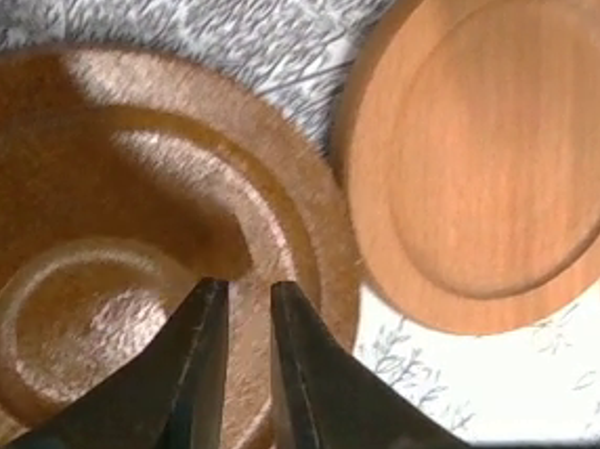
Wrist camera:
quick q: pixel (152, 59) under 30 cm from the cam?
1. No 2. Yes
2. Yes
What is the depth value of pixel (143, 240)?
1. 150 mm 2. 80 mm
1. 150 mm
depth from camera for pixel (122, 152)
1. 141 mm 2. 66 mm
1. 141 mm
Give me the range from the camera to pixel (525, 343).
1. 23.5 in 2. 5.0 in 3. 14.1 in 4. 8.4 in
4. 8.4 in
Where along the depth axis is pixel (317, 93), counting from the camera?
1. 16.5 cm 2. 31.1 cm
1. 16.5 cm
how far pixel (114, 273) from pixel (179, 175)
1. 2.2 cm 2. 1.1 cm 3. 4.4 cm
1. 2.2 cm
